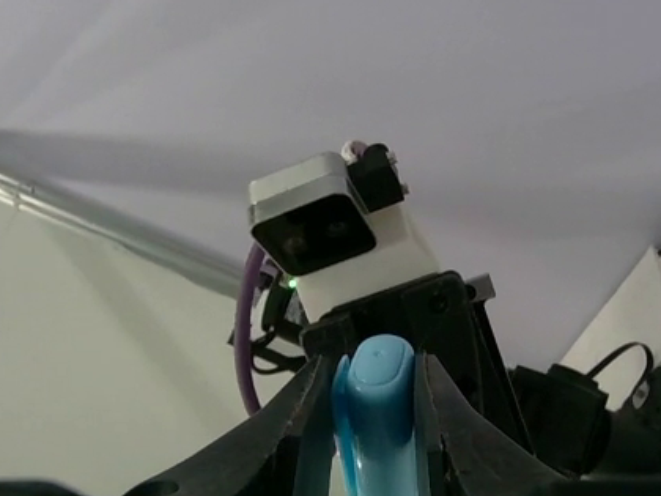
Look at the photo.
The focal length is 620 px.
[request] What's the z-distance of pixel [454, 447] from the camera? In cm, please. Round it.
[reply] 9 centimetres
[request] Distance of pixel [416, 59] from the lens? In cm, please. Round it.
[reply] 65 centimetres
[request] What's the distance to pixel [43, 112] from the camera position? In cm, please. Round it.
[reply] 78 centimetres
[request] Depth check: which is nearer the camera, pixel [408, 25] or pixel [60, 328]?
[reply] Pixel [408, 25]
[request] How far away from the viewer does pixel [247, 241] sit? In cm, please. Round it.
[reply] 83 centimetres
[request] please estimate depth for pixel [551, 18]
In cm, please. Round it.
[reply] 60 centimetres
